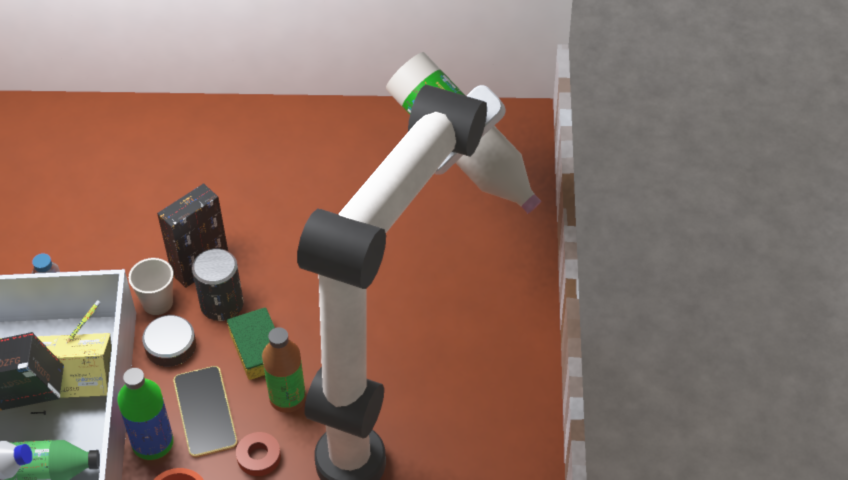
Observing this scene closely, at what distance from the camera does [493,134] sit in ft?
7.941

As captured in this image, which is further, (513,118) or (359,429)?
(513,118)

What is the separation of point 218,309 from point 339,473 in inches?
14.87

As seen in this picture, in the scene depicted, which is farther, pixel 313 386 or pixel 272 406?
pixel 272 406

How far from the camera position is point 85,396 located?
7.981ft

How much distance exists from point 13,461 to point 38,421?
7.40 inches

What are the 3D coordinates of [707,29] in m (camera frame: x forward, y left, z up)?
(4.109, -0.777, 0.577)

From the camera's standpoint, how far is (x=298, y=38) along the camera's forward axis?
274.8 centimetres

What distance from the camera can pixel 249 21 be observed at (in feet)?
8.920

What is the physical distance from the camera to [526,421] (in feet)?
7.862

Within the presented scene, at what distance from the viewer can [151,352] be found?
2.450 m

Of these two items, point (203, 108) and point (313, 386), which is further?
point (203, 108)

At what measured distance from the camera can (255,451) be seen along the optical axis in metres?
2.367

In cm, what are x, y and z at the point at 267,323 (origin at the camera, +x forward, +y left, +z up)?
(247.8, 25.9, -13.8)

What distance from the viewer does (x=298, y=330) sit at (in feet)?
8.248

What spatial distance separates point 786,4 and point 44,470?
8.720 feet

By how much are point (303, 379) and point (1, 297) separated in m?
0.529
